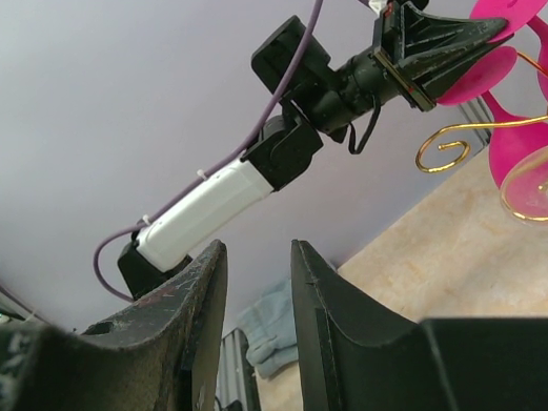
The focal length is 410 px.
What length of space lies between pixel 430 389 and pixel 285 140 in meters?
0.413

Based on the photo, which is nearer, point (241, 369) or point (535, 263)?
point (535, 263)

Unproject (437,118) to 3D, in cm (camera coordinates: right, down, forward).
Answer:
(35.3, -19.0, 88.6)

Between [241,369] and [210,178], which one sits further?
[241,369]

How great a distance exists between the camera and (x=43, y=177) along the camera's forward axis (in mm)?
809

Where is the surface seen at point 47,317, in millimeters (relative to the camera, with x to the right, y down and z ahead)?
(-514, 255, 934)

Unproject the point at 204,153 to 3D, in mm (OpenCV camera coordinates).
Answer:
(-141, -105, 836)

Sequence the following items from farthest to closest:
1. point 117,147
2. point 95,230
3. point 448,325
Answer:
point 95,230, point 117,147, point 448,325

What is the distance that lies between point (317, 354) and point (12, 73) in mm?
853

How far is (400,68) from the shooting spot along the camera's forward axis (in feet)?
1.142

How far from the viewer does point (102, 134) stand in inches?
31.22

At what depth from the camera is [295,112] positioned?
44.0cm

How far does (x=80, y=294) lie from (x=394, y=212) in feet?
2.426

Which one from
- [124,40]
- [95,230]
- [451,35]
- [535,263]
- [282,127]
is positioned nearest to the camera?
[451,35]

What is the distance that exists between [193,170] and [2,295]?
0.489m

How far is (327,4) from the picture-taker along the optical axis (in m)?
0.766

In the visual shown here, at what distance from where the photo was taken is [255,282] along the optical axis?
0.982 metres

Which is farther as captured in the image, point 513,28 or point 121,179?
point 121,179

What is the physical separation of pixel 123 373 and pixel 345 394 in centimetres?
3.0

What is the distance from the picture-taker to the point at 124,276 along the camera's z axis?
1.683 ft

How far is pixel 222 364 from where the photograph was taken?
943mm

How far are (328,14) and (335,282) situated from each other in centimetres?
77.8

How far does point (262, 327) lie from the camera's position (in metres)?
0.862
